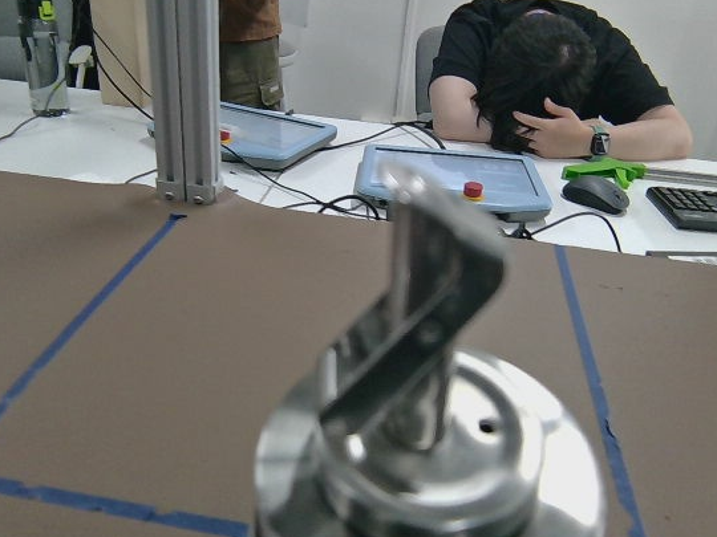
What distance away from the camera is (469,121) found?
3.994 feet

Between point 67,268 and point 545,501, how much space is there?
483 millimetres

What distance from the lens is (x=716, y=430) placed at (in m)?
0.43

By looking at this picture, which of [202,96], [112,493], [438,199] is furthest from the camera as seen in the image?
[202,96]

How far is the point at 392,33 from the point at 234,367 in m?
2.17

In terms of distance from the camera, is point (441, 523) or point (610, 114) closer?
point (441, 523)

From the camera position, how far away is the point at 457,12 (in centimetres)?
136.1

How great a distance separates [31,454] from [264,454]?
0.24 meters

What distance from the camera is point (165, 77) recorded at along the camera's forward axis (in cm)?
59.1

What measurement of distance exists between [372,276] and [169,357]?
0.663 ft

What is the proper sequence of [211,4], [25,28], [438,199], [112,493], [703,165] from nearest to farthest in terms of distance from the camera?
[438,199] < [112,493] < [211,4] < [25,28] < [703,165]

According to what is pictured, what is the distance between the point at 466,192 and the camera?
2.991 ft

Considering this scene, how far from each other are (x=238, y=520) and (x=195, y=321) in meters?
0.19

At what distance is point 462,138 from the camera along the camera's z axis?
1.23 m

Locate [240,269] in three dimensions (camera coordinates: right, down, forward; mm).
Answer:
(-108, 1, 560)

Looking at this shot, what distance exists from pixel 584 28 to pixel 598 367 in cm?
104.5

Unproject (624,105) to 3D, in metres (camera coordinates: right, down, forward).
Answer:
(0.558, -0.343, 1.290)

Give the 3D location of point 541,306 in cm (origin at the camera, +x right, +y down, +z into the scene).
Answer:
(16.2, 3.4, 54.8)

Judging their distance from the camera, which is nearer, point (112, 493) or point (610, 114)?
point (112, 493)

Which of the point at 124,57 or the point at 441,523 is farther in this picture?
the point at 124,57

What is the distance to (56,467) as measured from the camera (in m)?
0.36

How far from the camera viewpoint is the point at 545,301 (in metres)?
0.56

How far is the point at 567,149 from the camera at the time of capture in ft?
3.83
